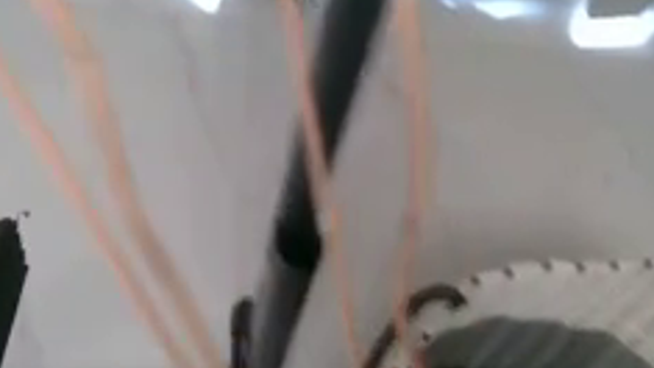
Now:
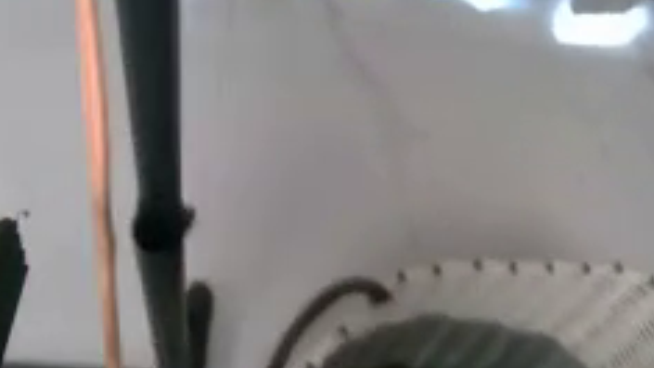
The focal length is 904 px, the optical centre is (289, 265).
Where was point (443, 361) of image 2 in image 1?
[499, 361]
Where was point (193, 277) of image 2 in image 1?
[245, 293]
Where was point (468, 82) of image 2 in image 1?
[493, 89]
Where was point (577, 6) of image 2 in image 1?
[593, 11]
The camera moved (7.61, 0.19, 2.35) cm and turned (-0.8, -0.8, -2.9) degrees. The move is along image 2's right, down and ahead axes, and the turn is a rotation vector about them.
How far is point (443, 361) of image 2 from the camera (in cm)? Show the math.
In image 1: (499, 361)
Lens distortion: small
With the camera's turn undone = (499, 361) rotated by (0.8, 0.8, 2.9) degrees = (507, 359)
Disparity in x = 507 - 443 = 64 px
Pixels from centre = 507 - 289 = 218 px
Depth = (focal length · move right - pixels from centre · move ahead) / disparity = (904 · 7.61 - 218 · 2.35) / 64 = (6879.44 - 512.3) / 64 = 6367.14 / 64 = 99.5 cm
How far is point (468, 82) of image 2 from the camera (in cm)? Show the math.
In image 1: (493, 89)
Lens distortion: small
With the camera's turn undone = (493, 89) rotated by (0.8, 0.8, 2.9) degrees = (516, 86)
Disparity in x = 516 - 468 = 48 px
Pixels from centre = 516 - 289 = 227 px
Depth = (focal length · move right - pixels from centre · move ahead) / disparity = (904 · 7.61 - 227 · 2.35) / 48 = (6879.44 - 533.45) / 48 = 6345.99 / 48 = 132.2 cm
